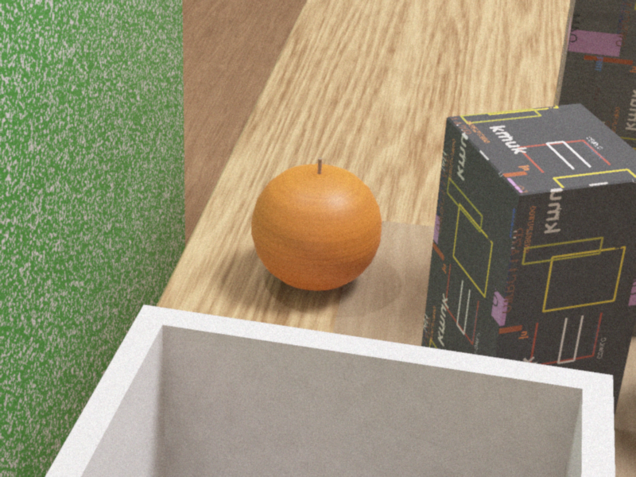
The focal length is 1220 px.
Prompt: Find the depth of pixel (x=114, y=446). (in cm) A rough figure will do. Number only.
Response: 47

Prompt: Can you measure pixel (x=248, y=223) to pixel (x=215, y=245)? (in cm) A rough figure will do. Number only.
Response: 4

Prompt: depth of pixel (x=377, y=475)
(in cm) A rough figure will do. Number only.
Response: 53

